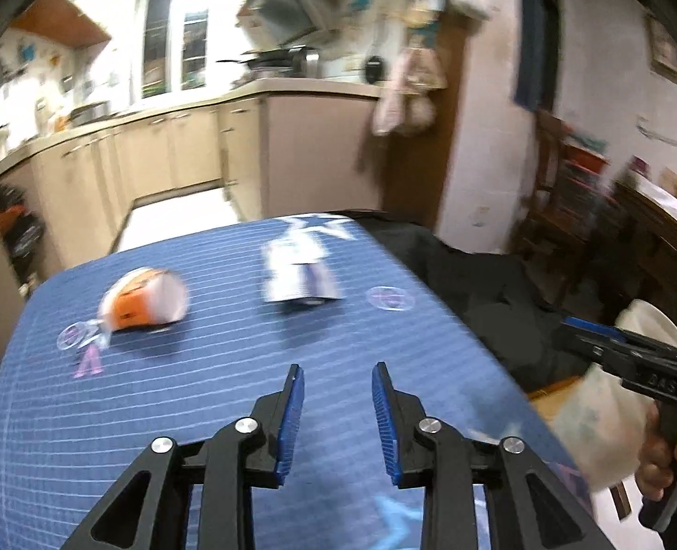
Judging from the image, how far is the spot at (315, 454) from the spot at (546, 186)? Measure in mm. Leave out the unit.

1670

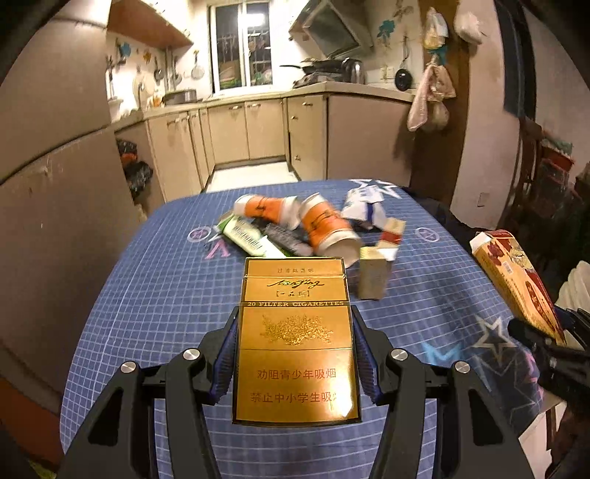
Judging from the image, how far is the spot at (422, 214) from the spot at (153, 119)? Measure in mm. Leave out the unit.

1124

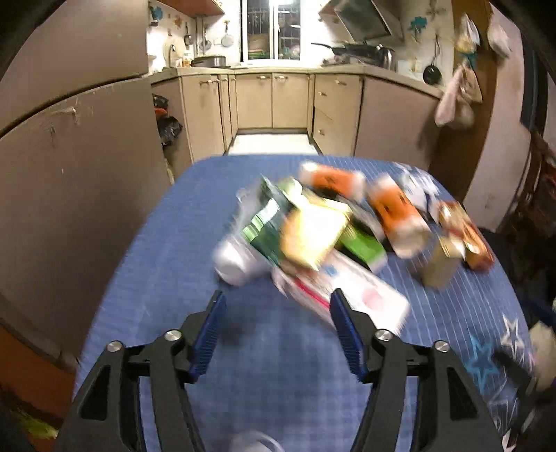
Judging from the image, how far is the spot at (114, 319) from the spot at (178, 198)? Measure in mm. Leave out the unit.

221

